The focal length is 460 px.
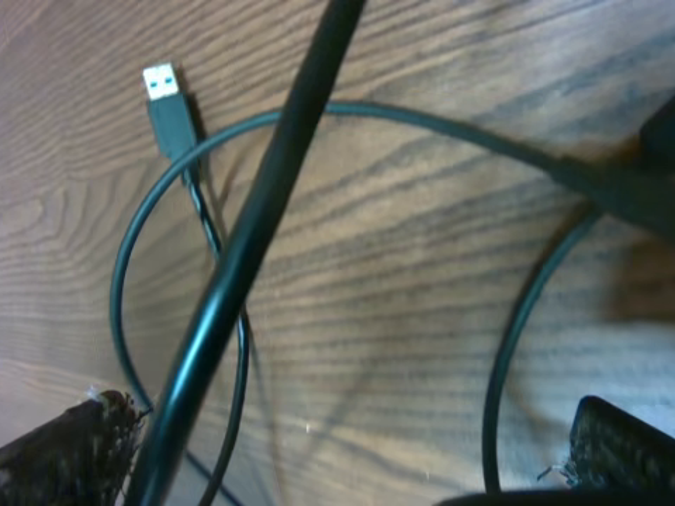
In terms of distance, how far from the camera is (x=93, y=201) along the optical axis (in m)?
0.26

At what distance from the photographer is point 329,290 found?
0.17 meters

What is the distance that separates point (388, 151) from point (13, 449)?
11.4cm

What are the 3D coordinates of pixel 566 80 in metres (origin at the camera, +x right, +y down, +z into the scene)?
(0.056, -0.042, 0.108)

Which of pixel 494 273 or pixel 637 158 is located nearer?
pixel 637 158

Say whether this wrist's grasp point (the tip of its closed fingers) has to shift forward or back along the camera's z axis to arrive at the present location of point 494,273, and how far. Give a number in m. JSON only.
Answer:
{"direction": "forward", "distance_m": 0.035}

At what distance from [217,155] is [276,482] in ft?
0.50

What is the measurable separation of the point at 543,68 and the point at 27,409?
48.1 cm

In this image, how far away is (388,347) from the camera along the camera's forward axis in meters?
0.16

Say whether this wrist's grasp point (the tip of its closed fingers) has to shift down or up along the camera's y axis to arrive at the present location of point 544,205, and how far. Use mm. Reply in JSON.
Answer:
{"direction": "up", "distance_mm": 47}

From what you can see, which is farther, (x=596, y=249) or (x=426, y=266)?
(x=426, y=266)

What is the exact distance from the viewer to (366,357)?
16.6 cm

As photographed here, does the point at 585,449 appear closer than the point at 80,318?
Yes

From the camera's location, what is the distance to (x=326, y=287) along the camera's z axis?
170mm

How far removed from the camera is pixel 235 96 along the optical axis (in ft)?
0.57

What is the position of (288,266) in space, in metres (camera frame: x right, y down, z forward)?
(-0.019, 0.005, 0.179)

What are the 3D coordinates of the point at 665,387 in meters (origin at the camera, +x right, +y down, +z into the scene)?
(0.082, 0.034, 0.110)

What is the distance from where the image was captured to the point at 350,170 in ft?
0.50

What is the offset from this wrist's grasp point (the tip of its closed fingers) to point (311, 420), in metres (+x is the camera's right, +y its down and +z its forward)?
(-0.015, 0.036, 0.097)

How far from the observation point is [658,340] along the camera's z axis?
108 millimetres

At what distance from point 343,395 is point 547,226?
0.10 meters

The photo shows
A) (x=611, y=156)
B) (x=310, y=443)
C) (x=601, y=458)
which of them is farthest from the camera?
(x=310, y=443)

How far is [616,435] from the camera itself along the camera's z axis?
7.8 centimetres

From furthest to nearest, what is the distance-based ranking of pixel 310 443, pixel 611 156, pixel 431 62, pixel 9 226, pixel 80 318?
pixel 9 226 > pixel 80 318 > pixel 310 443 > pixel 431 62 > pixel 611 156

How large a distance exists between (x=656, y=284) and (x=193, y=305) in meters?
0.19

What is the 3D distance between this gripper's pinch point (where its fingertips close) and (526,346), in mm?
61
